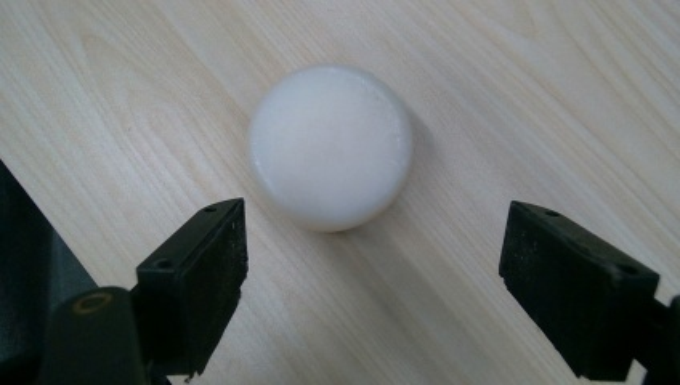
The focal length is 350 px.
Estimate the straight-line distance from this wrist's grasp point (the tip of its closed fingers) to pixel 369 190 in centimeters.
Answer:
1.8

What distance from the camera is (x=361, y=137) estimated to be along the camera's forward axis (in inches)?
5.12

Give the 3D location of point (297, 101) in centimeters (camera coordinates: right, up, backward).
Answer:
(-1.6, 3.4, -13.2)

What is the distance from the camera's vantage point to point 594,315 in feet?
0.215

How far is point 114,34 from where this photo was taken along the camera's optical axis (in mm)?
172

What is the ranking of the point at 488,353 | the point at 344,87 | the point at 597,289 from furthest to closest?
the point at 488,353 > the point at 344,87 > the point at 597,289

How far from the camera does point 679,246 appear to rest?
0.520ft

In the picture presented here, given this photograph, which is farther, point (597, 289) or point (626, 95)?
point (626, 95)

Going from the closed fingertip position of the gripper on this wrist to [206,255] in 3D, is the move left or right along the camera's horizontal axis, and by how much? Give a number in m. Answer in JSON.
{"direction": "left", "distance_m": 0.037}

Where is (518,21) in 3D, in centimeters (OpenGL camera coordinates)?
(8.6, 8.2, -16.7)

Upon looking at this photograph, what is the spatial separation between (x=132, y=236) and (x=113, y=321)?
12.5cm

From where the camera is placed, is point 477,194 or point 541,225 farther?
point 477,194

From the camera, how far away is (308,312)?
16.1 cm

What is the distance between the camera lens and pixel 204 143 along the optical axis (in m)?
0.168

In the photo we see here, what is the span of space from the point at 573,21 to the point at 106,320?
213 millimetres

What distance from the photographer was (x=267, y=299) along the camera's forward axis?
0.162m

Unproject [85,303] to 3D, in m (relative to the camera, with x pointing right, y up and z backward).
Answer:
(-0.045, -0.020, -0.062)

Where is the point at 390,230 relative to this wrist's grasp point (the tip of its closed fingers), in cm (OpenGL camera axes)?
(1.5, -1.1, -5.0)

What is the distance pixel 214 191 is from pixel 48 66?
10.5cm

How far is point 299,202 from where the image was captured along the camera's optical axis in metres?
0.130

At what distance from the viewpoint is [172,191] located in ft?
0.547

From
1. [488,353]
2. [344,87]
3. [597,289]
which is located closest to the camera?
[597,289]

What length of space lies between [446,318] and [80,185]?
0.609 ft

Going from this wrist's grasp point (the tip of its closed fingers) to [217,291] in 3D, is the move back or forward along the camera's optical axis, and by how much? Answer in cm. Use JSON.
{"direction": "back", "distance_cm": 3.4}

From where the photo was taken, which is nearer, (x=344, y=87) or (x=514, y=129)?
(x=344, y=87)

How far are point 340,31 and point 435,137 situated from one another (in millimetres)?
69

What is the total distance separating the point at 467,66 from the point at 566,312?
0.127 m
